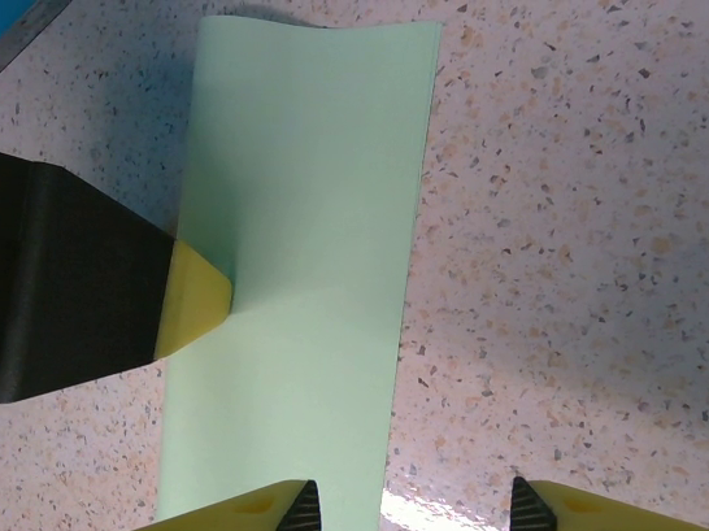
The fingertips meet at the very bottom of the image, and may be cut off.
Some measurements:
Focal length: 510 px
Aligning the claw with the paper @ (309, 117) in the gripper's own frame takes 3.6 centimeters to the left and 5.6 centimeters up.
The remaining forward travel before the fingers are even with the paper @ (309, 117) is 12.0 centimeters.
